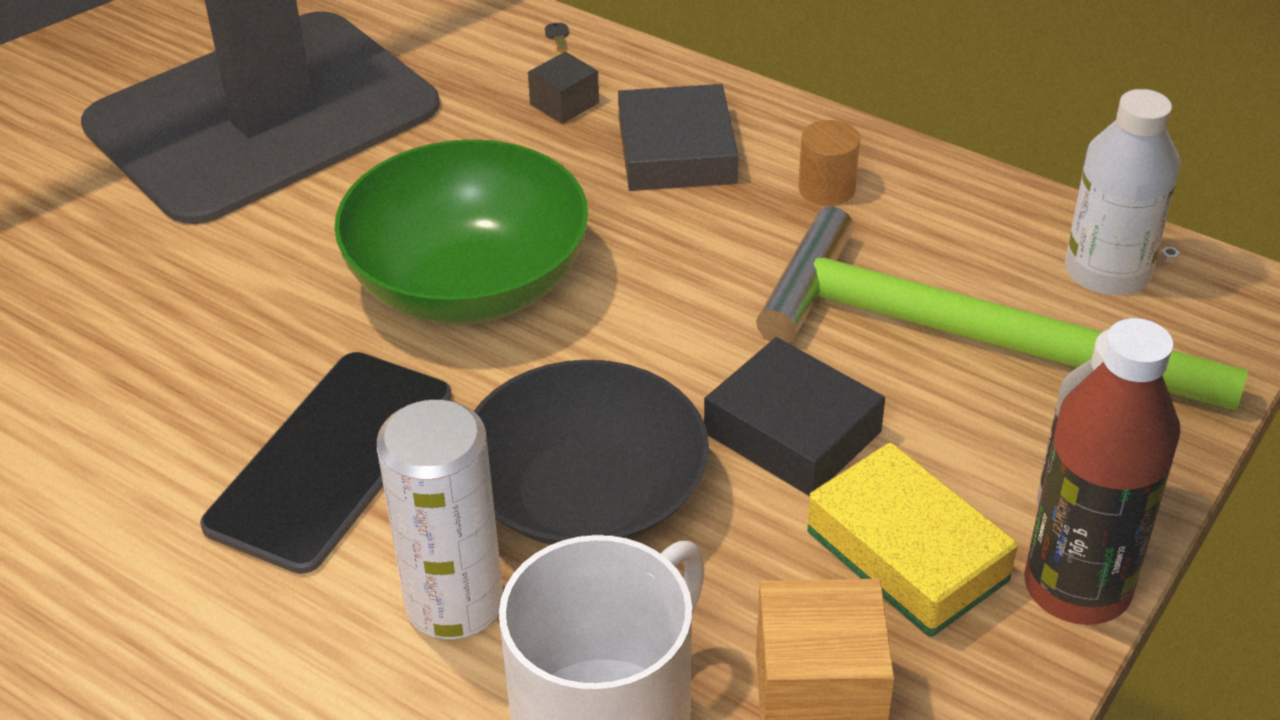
[request] What depth does the camera see the mug at (601,631) at in metres? Roughly is fine. Answer in JSON.
[reply] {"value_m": 0.89}
[request] Depth to the can at (442,517), please. Report lengths in metres. Roughly is fine. Answer in JSON.
[reply] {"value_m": 0.85}
[request] What's farther from the viewpoint: the bowl at (462,229) or the cube at (823,650)? Answer in JSON.
[reply] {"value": "bowl"}
[request] Based on this photo, what's the distance between the spot at pixel (577,479) and the can at (442,517) in metres? Roughly is fine. Answer in JSON.
[reply] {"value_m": 0.16}
[request] camera to the spot at pixel (577,479) distance pls
Report lengths in metres. Roughly is fine. Answer in JSON.
[reply] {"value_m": 1.00}
